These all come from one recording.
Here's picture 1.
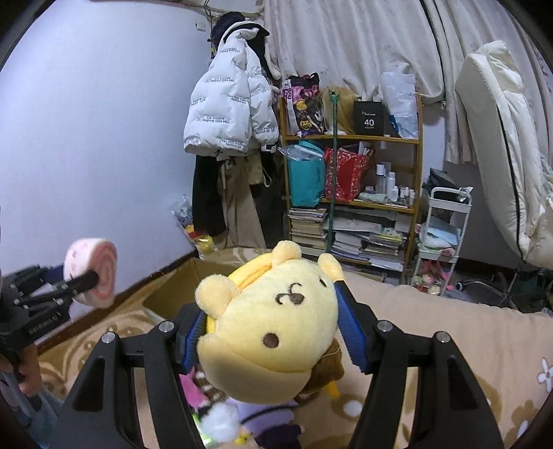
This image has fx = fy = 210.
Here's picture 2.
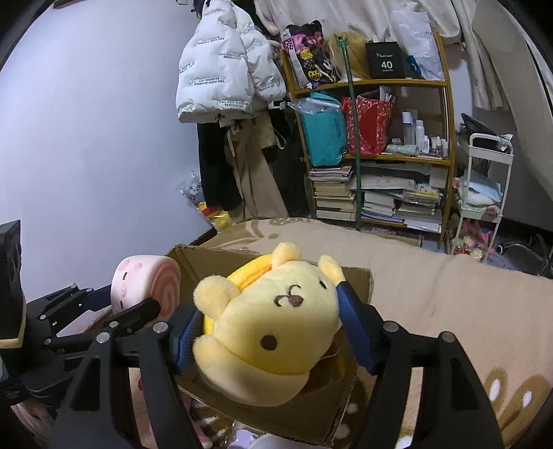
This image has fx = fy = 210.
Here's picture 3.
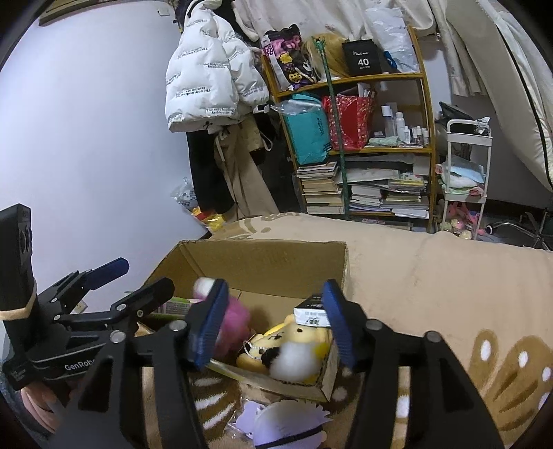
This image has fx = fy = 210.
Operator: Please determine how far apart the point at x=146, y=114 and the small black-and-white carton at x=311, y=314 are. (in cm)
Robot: About 128.4 centimeters apart.
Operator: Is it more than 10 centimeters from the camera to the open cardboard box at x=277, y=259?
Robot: yes
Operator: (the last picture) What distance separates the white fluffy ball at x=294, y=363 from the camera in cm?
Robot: 14.5 centimeters.
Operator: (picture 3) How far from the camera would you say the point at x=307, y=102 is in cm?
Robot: Depth: 80.6 centimeters.
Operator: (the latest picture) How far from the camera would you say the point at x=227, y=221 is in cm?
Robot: The depth is 117.3 centimeters.
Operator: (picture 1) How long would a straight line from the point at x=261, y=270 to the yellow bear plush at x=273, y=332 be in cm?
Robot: Roughly 3.7 centimeters.
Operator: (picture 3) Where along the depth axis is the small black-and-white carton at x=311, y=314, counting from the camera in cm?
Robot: Approximately 21.0 centimeters.
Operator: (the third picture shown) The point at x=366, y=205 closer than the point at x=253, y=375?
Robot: no
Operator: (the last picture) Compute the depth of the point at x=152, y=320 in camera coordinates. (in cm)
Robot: That's 20.0 centimeters.
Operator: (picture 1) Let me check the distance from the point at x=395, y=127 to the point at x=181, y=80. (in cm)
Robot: 128.3 centimeters
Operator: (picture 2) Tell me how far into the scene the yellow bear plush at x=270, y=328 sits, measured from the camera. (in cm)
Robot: Somewhere near 7.5 centimeters.
